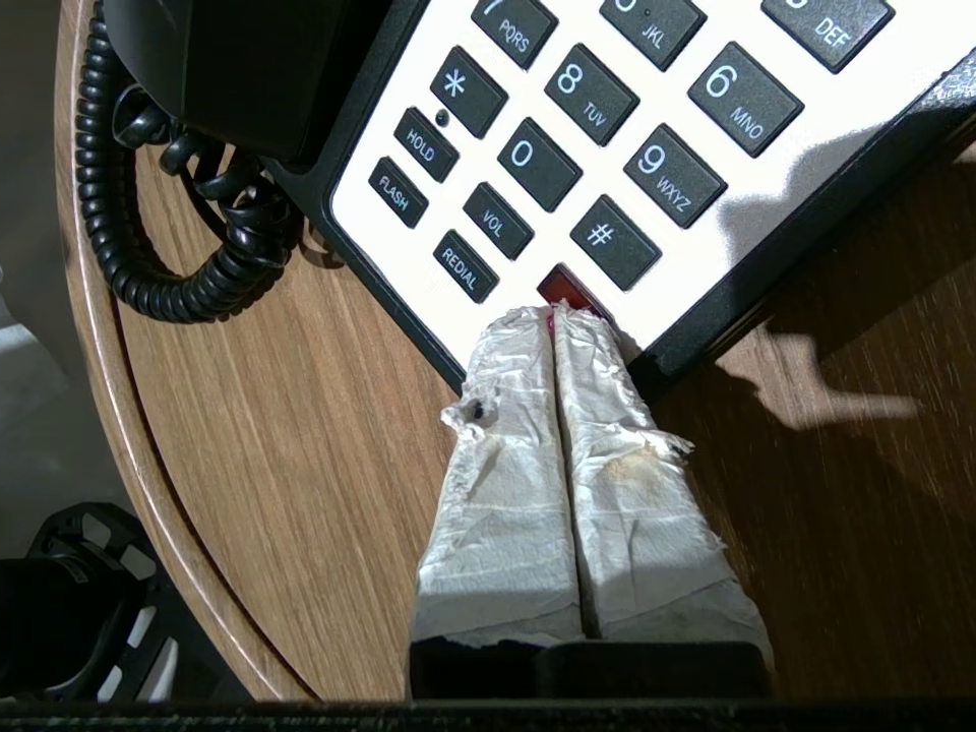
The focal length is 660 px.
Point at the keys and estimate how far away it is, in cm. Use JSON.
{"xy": [597, 96], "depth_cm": 11.0}
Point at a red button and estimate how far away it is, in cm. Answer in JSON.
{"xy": [563, 289], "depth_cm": 12.5}
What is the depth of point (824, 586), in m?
0.15
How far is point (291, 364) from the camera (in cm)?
21.2
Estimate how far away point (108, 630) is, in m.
0.46
